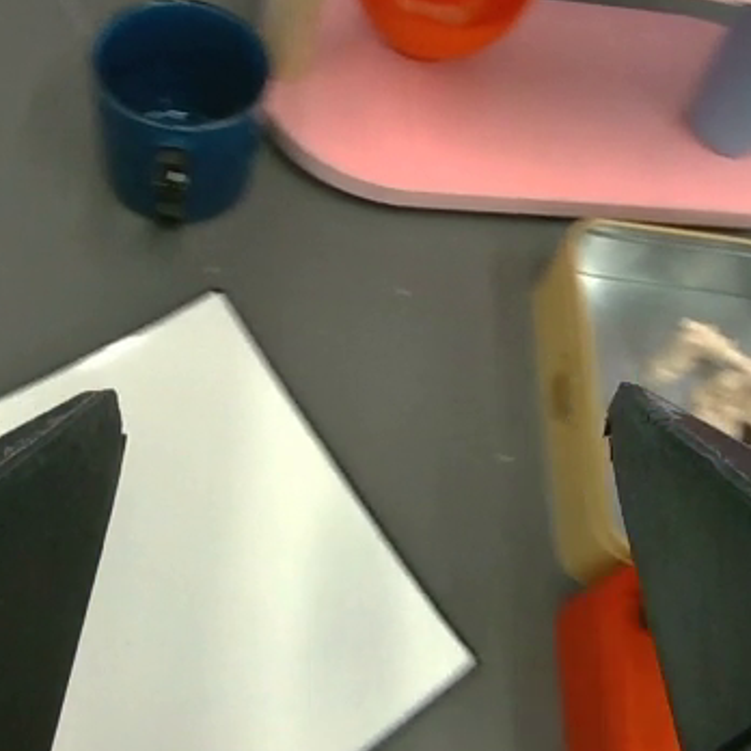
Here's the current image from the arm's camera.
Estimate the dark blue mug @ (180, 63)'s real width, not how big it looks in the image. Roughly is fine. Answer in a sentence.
A grasp on the dark blue mug @ (180, 63) requires a jaw opening of about 3 inches.

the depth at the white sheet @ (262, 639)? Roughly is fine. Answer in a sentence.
Judging by eye, the white sheet @ (262, 639) is 14 inches from the camera.

